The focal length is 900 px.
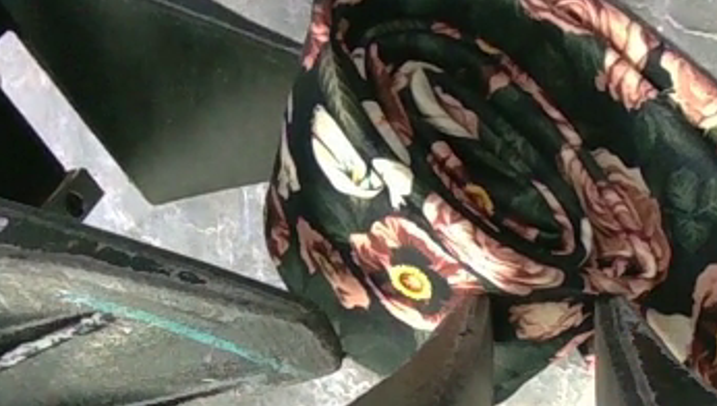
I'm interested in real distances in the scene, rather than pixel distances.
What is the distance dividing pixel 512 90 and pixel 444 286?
37mm

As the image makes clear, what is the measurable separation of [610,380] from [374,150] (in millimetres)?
53

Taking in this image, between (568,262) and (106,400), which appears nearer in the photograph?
(568,262)

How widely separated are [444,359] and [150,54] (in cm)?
12.0

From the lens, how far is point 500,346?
0.142 meters

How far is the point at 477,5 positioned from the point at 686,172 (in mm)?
46

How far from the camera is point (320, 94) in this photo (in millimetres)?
145

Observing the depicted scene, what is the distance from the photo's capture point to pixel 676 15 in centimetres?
14.0

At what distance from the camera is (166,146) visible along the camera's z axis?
0.724 feet

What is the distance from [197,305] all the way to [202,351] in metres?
0.010

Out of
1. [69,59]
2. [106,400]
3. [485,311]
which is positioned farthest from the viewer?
[69,59]

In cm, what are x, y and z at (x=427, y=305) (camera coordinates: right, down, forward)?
(1.2, 1.7, 14.6)

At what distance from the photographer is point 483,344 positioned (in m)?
0.123

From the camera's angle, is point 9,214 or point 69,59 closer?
point 9,214

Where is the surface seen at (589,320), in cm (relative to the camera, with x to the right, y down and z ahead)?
(3.8, 1.9, 14.3)

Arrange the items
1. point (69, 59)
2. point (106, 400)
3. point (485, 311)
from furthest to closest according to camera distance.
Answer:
point (69, 59) > point (106, 400) > point (485, 311)

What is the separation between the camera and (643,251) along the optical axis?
139mm

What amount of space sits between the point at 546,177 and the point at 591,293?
22 mm

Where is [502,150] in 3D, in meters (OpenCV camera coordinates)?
(0.024, -0.009, 0.149)

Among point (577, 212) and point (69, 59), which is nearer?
point (577, 212)

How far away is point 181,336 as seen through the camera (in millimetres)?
149

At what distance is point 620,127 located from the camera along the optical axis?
14.3 centimetres

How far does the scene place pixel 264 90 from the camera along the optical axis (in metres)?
0.204
